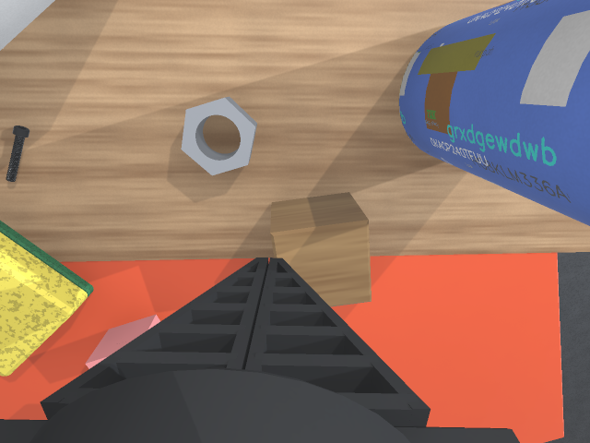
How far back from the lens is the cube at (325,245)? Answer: Roughly 0.149 metres.
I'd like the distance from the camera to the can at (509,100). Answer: Roughly 0.087 metres.
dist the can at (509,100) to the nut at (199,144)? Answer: Roughly 0.126 metres.
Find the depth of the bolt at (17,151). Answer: Roughly 0.165 metres.
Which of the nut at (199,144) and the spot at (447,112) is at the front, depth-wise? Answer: The spot at (447,112).
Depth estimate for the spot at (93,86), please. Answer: Roughly 0.159 metres.
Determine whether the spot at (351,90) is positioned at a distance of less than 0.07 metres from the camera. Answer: No.
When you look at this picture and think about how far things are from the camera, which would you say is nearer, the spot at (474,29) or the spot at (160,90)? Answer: The spot at (474,29).
